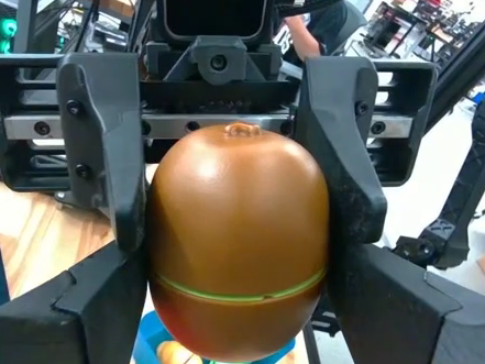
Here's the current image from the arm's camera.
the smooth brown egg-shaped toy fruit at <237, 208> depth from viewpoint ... 8.3 centimetres
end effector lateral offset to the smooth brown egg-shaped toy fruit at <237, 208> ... 0.4 centimetres to the left
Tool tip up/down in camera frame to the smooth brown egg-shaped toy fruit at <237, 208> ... up
